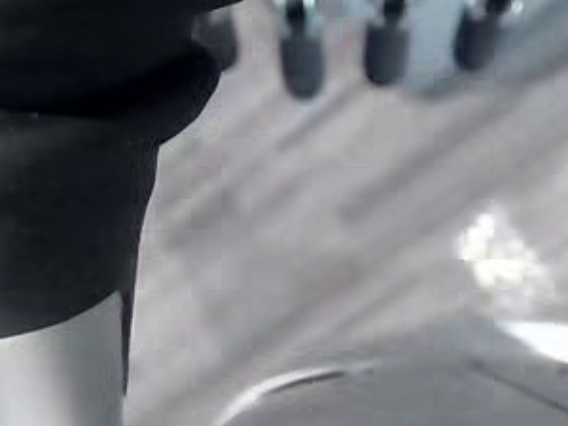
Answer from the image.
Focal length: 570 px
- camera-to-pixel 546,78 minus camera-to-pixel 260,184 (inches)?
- Approx. -6.0 in
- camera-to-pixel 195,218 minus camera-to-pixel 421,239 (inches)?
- Approx. 5.7 in
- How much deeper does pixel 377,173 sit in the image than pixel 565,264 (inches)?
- Approx. 4.1 in
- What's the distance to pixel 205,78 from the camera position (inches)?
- Approx. 2.7 in
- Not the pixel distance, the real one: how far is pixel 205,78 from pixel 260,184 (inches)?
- Approx. 25.2 in
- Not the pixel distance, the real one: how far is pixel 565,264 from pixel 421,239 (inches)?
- Approx. 5.7 in
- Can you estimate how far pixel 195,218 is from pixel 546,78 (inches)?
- Approx. 17.7 in
